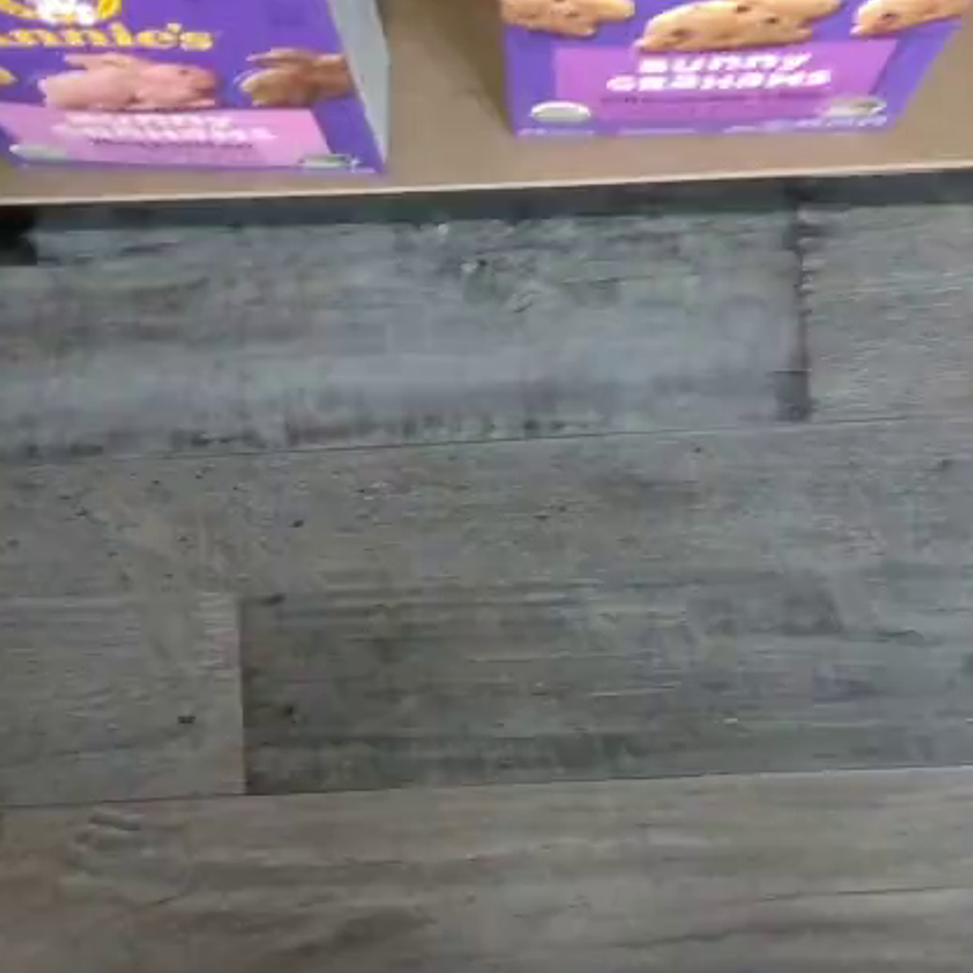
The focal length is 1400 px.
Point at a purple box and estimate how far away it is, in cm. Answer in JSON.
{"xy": [624, 45], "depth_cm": 43.2}
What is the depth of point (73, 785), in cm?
58.2
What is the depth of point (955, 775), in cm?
56.4
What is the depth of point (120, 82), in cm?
41.5
